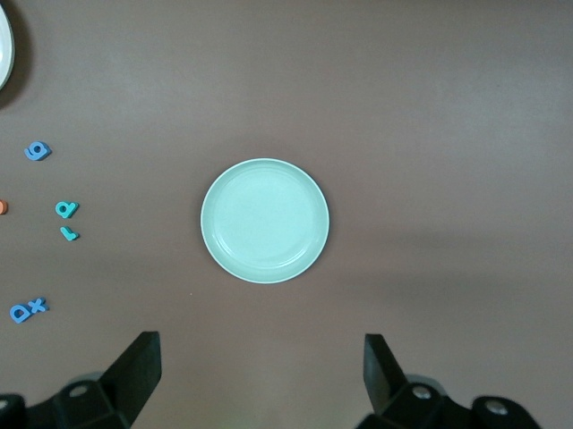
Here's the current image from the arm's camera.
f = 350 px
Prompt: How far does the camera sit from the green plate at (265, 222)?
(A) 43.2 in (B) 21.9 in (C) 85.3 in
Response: B

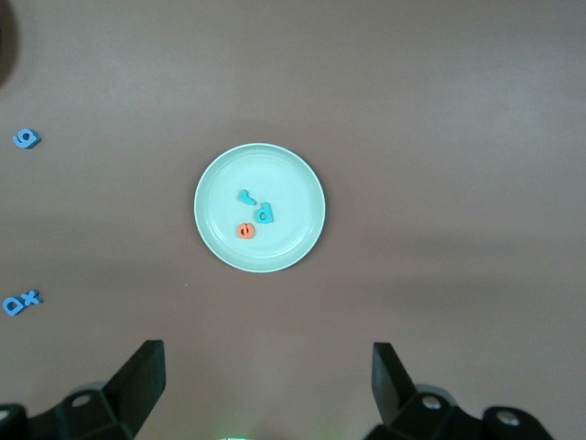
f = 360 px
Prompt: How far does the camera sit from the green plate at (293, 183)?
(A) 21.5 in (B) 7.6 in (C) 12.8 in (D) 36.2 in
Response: A

